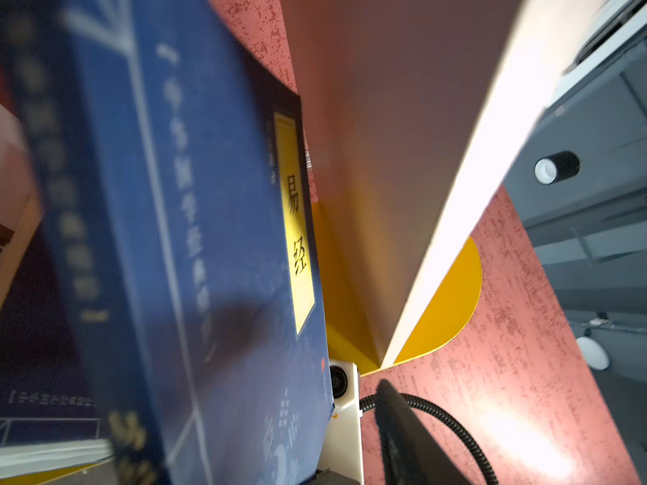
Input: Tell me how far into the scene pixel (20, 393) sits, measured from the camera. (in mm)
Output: 116mm
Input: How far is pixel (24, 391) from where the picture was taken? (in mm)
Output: 118mm
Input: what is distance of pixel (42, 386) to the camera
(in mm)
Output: 125mm
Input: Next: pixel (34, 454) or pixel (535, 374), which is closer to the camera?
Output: Pixel (34, 454)
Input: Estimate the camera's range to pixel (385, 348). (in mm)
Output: 200mm
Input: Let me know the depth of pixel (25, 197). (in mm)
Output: 148mm
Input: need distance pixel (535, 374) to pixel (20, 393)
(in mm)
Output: 913mm
